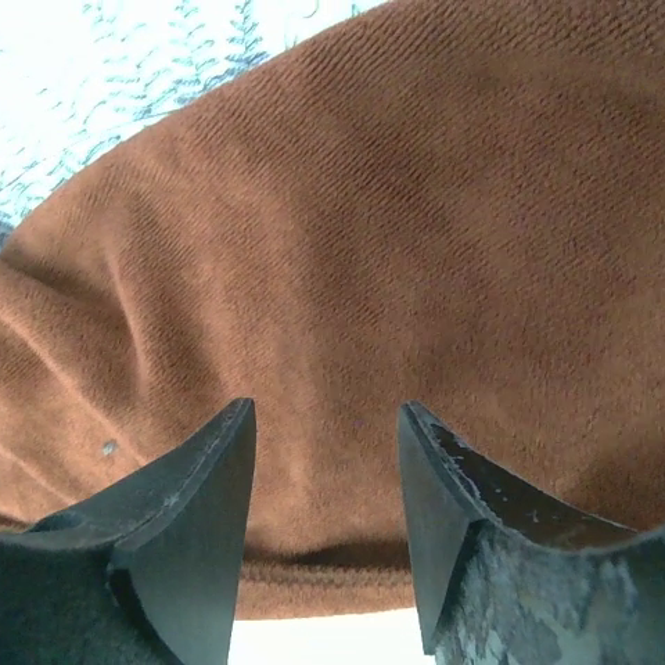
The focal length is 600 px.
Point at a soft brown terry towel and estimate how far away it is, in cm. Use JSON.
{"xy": [528, 214], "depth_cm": 13.4}
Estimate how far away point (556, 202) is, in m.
0.131
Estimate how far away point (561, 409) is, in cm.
14.8
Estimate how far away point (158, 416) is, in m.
0.183
